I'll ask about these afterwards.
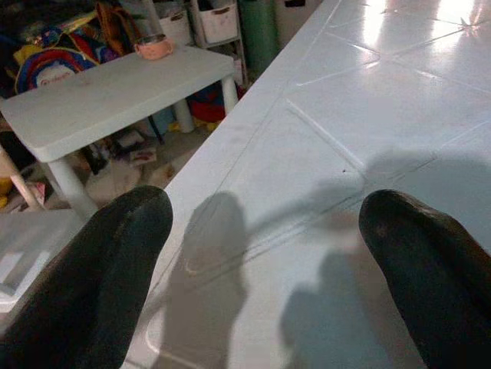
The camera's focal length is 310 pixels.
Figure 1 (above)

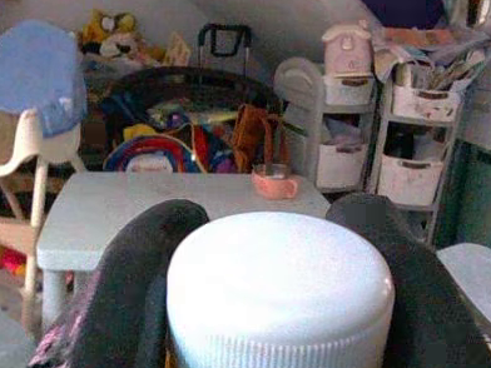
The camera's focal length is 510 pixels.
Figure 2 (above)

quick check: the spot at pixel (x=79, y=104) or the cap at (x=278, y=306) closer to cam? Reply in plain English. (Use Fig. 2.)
The nearer one is the cap at (x=278, y=306).

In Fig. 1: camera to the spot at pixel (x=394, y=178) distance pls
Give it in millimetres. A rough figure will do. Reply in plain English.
The spot at pixel (x=394, y=178) sits about 149 millimetres away.

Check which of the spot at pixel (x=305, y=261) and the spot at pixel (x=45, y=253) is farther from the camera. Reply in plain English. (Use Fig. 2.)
The spot at pixel (x=45, y=253), by depth.

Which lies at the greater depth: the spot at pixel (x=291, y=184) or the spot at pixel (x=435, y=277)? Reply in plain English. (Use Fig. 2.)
Probably the spot at pixel (x=291, y=184).

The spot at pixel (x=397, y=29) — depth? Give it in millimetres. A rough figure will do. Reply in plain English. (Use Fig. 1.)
The depth is 334 millimetres.

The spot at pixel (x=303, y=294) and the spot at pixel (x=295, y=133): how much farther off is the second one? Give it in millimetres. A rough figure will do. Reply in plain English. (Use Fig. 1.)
by 84 millimetres

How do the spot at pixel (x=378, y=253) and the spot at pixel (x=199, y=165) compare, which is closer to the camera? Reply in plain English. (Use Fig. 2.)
The closer one is the spot at pixel (x=378, y=253).

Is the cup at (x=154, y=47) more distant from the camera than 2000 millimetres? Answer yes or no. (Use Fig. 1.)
no

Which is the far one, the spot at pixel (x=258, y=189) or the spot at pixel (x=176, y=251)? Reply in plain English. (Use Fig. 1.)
The spot at pixel (x=258, y=189) is the farther one.

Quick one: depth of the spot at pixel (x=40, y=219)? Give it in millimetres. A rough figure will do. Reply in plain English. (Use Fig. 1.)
I'd say 811 millimetres.

